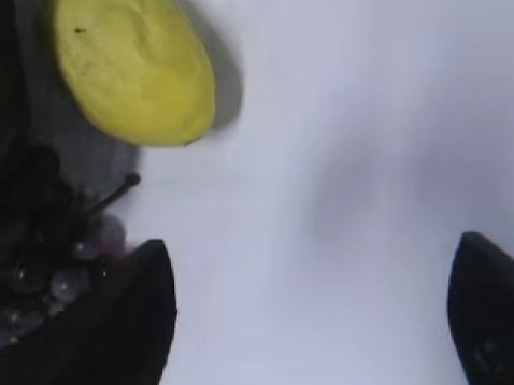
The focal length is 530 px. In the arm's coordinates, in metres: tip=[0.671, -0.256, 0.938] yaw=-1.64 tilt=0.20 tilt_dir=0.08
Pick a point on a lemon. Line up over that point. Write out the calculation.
Lemon: at (132, 53)
Going straight down, the gripper lands at: (317, 152)
Gap right in the image ≈ -0.068 m
Gap up in the image ≈ 0.049 m
Image right, in the arm's axes = (cos(yaw), sin(yaw)) = (cos(-1.64), sin(-1.64)) = (-0.069, -0.998)
Image up, in the arm's axes = (-sin(yaw), cos(yaw)) = (0.998, -0.069)
Move = gap right × image right + gap up × image up = -0.068 × (-0.069, -0.998) + 0.049 × (0.998, -0.069) = (0.054, 0.064) m
New position = tip + move = (0.671, -0.256) + (0.054, 0.064) = (0.725, -0.192) m
Length of the move = √(0.054² + 0.064²) = 0.084 m
Already lined up (within 0.02 m)? 0.084 ≥ 0.02, so no
